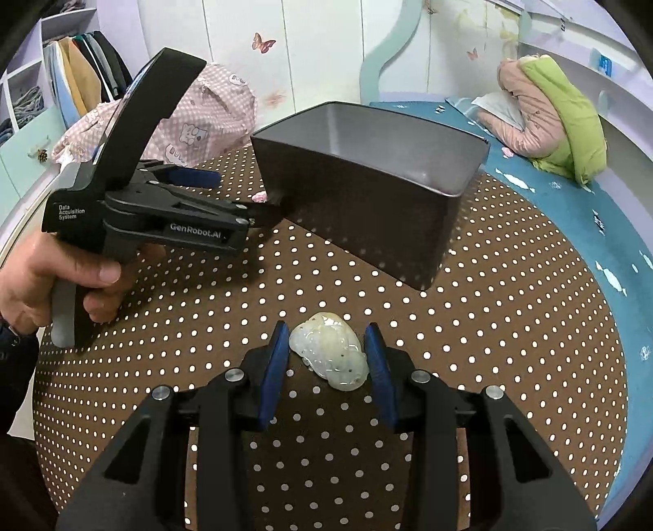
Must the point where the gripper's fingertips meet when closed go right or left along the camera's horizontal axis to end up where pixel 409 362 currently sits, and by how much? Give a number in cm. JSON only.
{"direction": "right", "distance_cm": 3.0}

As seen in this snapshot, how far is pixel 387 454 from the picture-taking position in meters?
0.089

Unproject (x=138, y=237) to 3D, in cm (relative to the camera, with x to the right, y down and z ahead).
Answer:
(-9.4, -1.5, 10.0)

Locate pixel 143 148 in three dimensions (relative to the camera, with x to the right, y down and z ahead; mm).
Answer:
(-99, -63, 98)

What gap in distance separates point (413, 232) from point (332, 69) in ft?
4.553

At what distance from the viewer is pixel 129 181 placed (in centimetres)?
10.1

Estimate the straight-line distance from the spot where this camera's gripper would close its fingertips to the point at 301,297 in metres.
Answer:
0.031

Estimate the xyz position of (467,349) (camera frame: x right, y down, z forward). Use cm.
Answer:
(7.7, 4.6, 11.7)

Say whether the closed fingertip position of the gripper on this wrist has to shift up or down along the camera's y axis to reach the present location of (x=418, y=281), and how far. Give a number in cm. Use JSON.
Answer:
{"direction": "up", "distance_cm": 2.8}

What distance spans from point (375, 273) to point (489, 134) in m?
1.284

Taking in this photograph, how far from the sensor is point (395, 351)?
9.3 centimetres

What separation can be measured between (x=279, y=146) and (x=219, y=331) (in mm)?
116

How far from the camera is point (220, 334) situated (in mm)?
137

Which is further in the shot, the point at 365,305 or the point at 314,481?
the point at 365,305

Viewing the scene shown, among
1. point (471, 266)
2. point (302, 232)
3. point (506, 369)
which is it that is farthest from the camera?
point (302, 232)

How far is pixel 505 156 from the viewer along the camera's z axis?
2.612 ft

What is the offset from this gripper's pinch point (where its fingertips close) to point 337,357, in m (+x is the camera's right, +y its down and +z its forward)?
(0.004, 0.006, -0.016)

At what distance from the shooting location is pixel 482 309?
0.426 ft

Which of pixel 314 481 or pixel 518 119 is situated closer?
pixel 314 481

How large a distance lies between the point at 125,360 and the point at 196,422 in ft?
0.388

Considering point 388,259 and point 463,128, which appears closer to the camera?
point 388,259

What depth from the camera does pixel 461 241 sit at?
0.165 meters

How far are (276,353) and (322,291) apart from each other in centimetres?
5.9

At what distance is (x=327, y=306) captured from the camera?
14.4 centimetres

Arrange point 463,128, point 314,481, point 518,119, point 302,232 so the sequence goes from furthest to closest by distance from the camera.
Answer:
point 463,128
point 518,119
point 302,232
point 314,481

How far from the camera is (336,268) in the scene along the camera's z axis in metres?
0.161

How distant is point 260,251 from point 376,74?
140.1 cm
